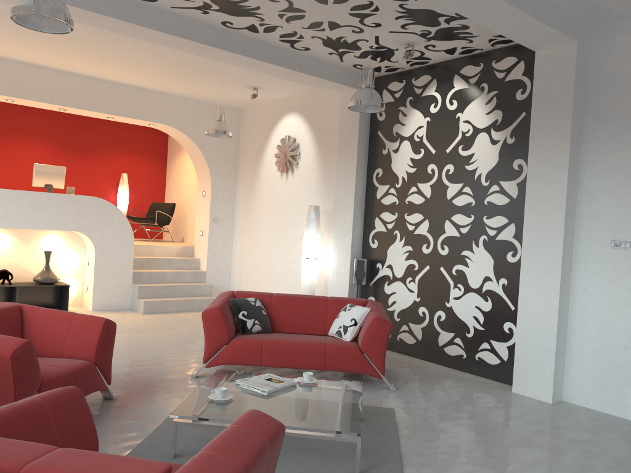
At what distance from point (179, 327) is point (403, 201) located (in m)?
3.44

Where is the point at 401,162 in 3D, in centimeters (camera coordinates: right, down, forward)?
(107, -92, 679)

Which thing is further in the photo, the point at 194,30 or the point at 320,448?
the point at 194,30

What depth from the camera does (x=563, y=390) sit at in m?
5.13

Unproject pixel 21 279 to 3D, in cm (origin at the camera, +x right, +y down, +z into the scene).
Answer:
(-434, 64, 808)

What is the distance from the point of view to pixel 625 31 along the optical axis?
483cm

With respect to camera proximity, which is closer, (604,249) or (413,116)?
(604,249)

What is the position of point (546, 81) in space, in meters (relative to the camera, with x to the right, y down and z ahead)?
(2.19, -1.46, 5.16)

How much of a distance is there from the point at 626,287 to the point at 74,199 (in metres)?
7.15

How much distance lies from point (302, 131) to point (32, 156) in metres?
5.57

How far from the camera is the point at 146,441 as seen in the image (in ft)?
11.8

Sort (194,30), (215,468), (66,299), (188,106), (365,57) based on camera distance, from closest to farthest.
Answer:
(215,468) < (194,30) < (365,57) < (66,299) < (188,106)

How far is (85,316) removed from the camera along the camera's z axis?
4.21 m

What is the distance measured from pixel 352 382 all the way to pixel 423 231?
8.91ft

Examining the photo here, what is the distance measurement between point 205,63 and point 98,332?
415cm

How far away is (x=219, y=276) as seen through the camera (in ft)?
31.8

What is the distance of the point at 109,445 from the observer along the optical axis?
3503 millimetres

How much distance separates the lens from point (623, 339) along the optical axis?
187 inches

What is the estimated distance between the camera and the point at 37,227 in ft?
25.5

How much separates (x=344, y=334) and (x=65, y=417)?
331cm

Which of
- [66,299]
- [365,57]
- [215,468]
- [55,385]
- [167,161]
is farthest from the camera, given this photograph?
[167,161]

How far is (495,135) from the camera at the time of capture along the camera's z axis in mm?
5793

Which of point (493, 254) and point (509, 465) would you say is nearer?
point (509, 465)
